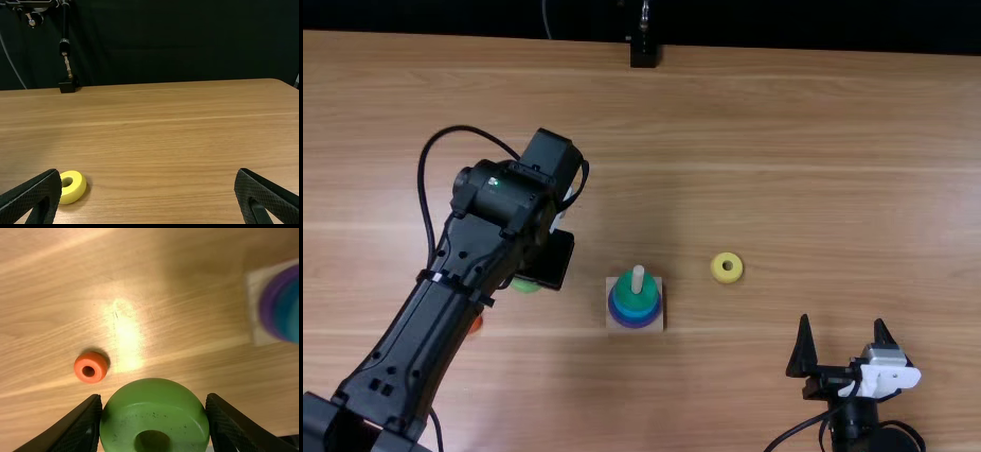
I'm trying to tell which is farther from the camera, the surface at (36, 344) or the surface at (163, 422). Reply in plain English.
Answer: Farther: the surface at (36, 344)
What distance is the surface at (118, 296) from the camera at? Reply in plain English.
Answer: I'd say 216 millimeters.
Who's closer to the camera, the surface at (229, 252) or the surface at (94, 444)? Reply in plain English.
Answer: Closer: the surface at (94, 444)
